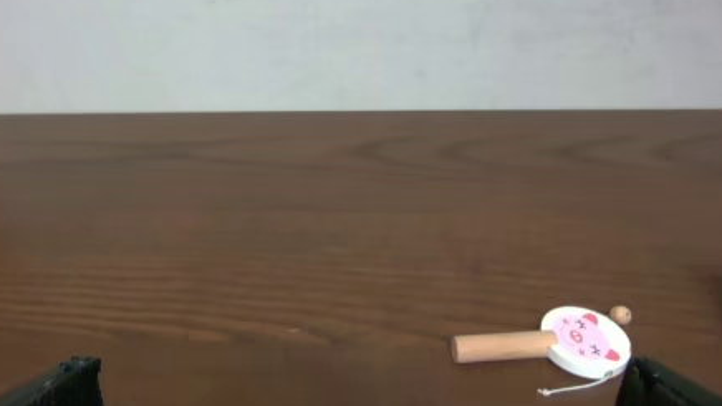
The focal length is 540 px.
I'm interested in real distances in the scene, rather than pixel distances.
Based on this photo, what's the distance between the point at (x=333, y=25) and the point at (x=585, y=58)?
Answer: 26.7 cm
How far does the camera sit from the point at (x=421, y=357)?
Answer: 31.3 cm
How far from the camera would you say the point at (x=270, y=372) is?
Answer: 30.7 cm
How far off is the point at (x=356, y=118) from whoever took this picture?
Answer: 59.2 cm
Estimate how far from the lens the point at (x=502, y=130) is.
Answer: 56.2 cm
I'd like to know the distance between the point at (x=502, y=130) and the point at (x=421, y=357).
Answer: 31.9 cm
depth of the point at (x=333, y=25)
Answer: 56.1 cm
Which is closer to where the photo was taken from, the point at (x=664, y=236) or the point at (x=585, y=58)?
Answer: The point at (x=664, y=236)
